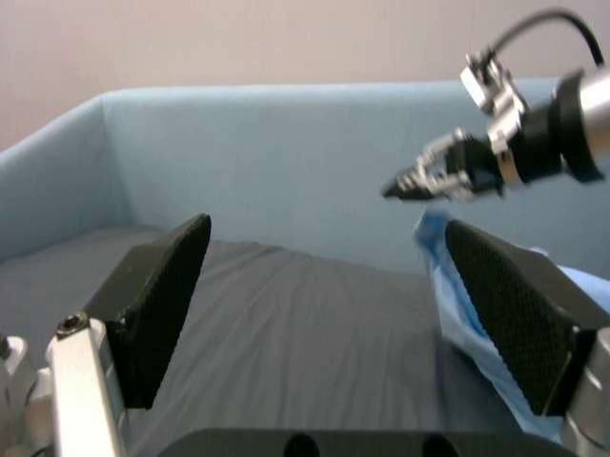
Q1. What's the range from the camera to point column 324, row 234? Reply in plain English.
A1. I'd say 896 mm.

Q2. If you measured straight from point column 207, row 178 to point column 191, row 102 with a ruler, what would you get? Reply in plain English.
A2. Best guess: 186 mm.

Q3. How far is point column 310, row 81 from point column 437, row 107? Reply in plain English.
A3. ~396 mm

Q4. What's the range from the camera to point column 26, row 27? Reply in plain English.
A4. I'd say 1280 mm.

Q5. What's the camera's distance to point column 191, row 102? Reply in plain English.
A5. Estimated at 976 mm.

Q6. For this image, is the camera closer to point column 437, row 107 or not, when compared with point column 310, row 81?
A6. yes

